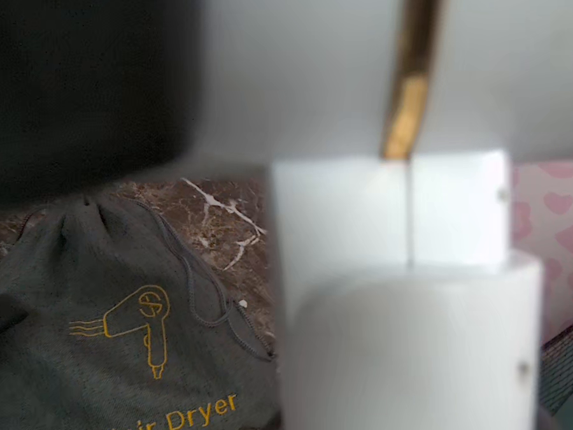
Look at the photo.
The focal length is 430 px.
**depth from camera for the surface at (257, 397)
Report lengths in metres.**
I'd say 0.316 metres.

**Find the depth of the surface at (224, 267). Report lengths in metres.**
Close to 0.484 metres.

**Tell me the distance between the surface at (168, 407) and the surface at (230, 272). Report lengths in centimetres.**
Around 19.6 centimetres.

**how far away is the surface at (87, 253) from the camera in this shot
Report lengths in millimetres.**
Around 334 millimetres.

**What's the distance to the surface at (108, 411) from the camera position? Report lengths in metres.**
Looks like 0.294 metres.

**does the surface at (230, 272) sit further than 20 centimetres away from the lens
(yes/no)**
Yes.

